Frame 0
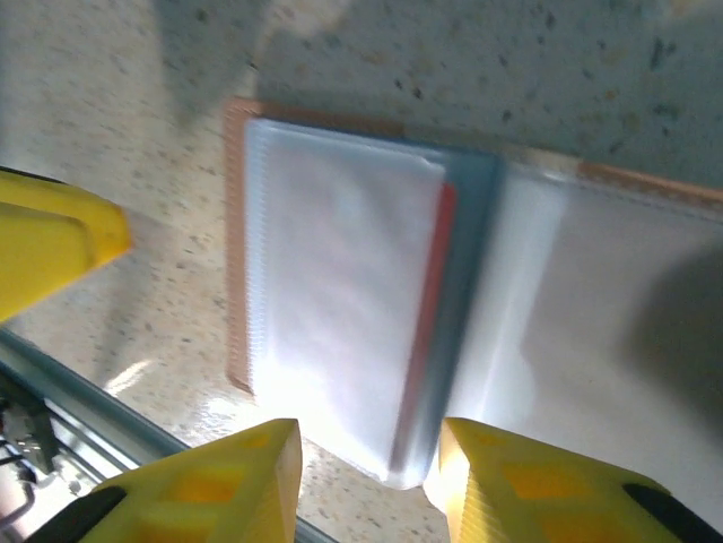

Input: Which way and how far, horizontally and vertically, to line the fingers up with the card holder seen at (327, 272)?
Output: left by 0.4 inches, up by 0.8 inches
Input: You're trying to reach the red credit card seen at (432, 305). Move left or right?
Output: right
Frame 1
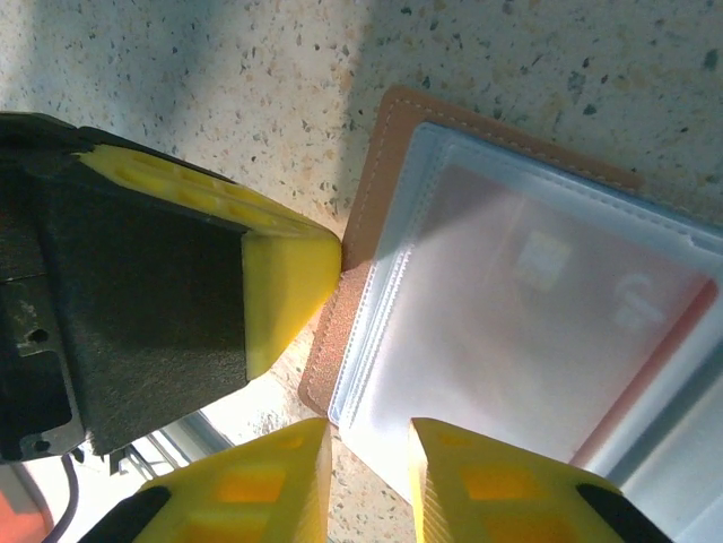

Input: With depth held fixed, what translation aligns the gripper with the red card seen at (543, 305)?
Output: right by 1.4 inches, up by 1.1 inches
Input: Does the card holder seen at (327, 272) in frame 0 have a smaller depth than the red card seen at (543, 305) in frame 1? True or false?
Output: false
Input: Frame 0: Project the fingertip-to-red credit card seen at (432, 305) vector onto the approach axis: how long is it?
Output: about 0.9 inches
